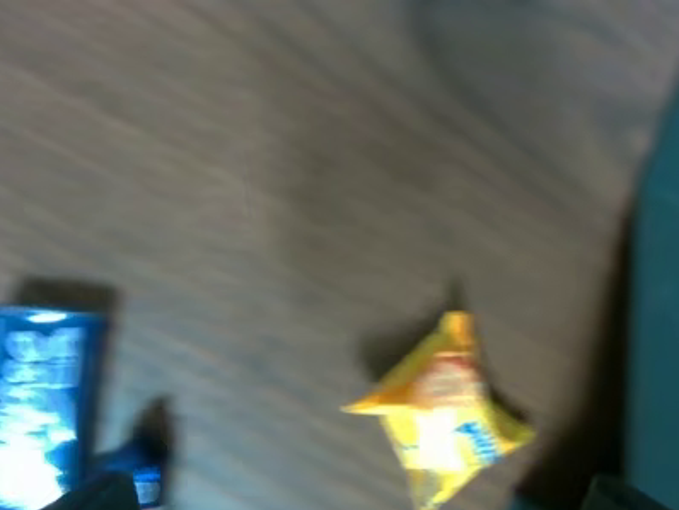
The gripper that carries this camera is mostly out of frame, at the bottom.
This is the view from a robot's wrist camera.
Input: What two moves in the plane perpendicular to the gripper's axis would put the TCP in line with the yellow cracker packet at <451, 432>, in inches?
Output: The gripper should go 1.5 in right and 2.7 in down.
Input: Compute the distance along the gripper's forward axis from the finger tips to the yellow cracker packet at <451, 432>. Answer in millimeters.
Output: 106 mm from the fingertips.
